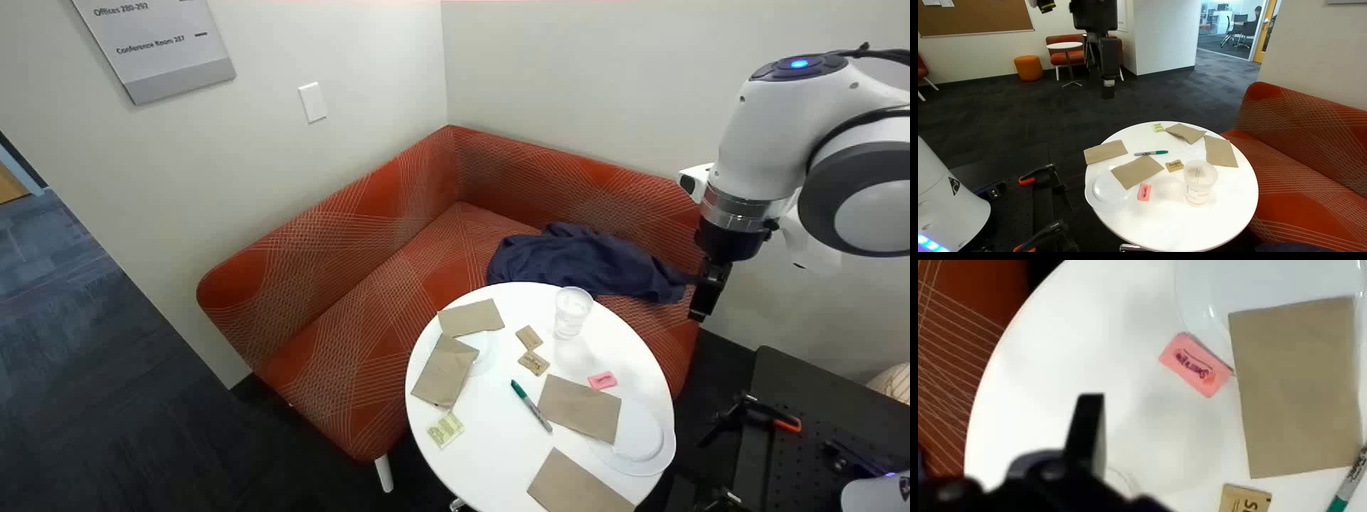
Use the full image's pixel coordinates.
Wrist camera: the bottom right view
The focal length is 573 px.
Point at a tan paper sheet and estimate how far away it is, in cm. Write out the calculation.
Position in the image: (1294, 387)
Edges: (1240, 396), (1357, 380)
Apparent size = sqrt((1357 - 1240)^2 + (396 - 380)^2) = 118 px
Physical size: about 10.4 cm
Depth = focal length * physical size / apparent size = 573 * 10.4 / 118 = 50.5 cm
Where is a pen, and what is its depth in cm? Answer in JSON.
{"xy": [1353, 478], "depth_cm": 53.1}
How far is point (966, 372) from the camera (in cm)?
81.5
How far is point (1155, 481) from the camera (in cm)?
55.1
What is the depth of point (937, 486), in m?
0.106
